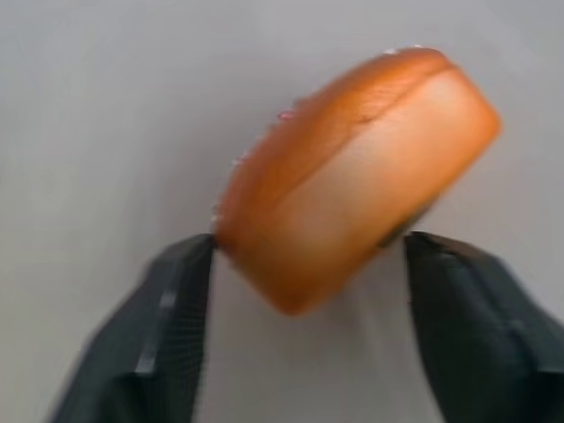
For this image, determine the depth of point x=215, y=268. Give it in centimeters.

11.2 cm.

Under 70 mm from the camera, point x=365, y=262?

no

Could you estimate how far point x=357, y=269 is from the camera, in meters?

Estimated at 0.086 m.

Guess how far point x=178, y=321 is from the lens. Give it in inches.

2.7 in, roughly.

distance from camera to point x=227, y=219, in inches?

That's 3.5 in.

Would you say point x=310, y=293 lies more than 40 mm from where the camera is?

yes

